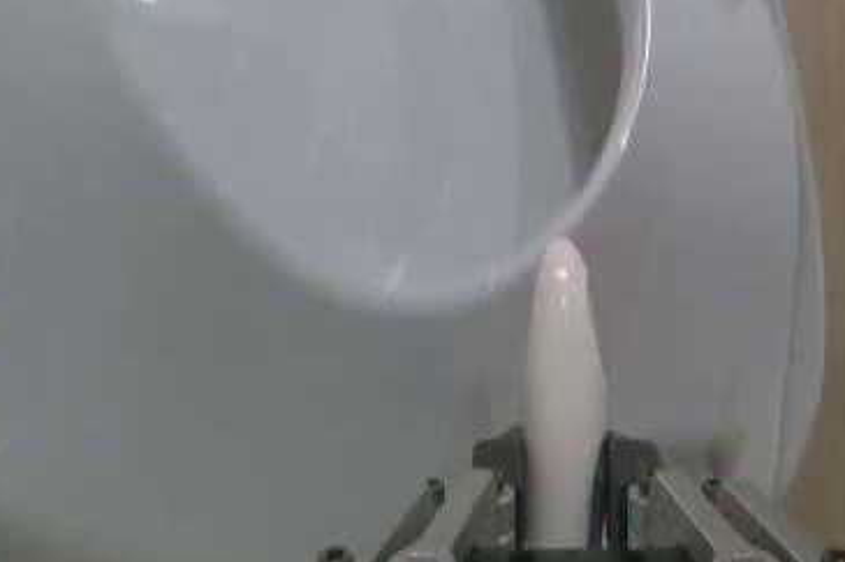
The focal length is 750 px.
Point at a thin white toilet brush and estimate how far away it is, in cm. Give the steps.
Location: (559, 378)
Endpoints: (526, 394), (607, 394)
Apparent size = 607 − 526 = 81 px
Real size ≈ 2.0 cm
Distance = focal length × real size / apparent size = 750 × 2.0 / 81 = 18.5 cm
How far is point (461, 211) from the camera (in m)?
0.302
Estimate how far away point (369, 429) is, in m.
0.222
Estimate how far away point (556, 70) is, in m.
0.328
